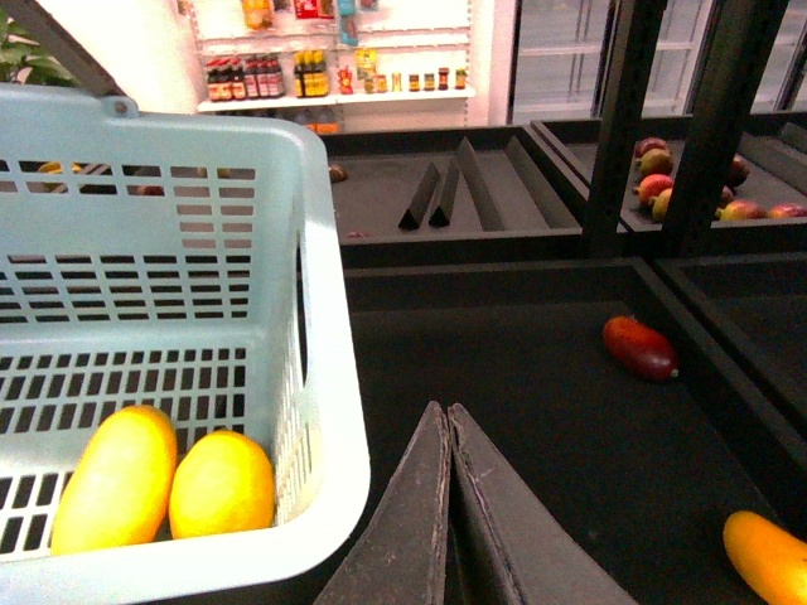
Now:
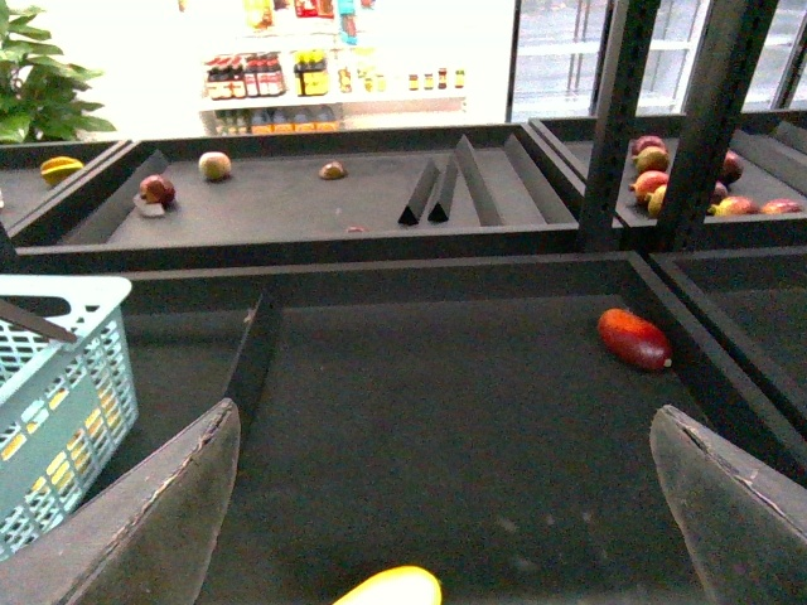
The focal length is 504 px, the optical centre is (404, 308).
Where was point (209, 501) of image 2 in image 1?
on the gripper
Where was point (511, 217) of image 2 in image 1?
[513, 221]
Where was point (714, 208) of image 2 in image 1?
[720, 212]
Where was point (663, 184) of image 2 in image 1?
[668, 188]
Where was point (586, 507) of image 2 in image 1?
[592, 525]
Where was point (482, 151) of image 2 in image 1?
[483, 154]
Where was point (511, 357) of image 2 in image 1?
[514, 366]
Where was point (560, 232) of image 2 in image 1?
[564, 237]
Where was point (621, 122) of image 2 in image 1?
[625, 126]
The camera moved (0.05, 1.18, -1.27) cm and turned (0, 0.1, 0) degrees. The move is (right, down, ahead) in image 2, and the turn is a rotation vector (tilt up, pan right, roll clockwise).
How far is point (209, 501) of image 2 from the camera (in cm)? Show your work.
In image 1: it moves with the camera, so can't triangulate
Depth ~ 8.6 cm
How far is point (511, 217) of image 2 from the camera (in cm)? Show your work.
In image 1: (513, 221)
Lens distortion: small
Without the rotation = (513, 221) rotated by (0, -0.1, 0) degrees = (512, 221)
Shift in y = 221 - 217 = 4 px, too small to triangulate
Depth ~ 109.4 cm
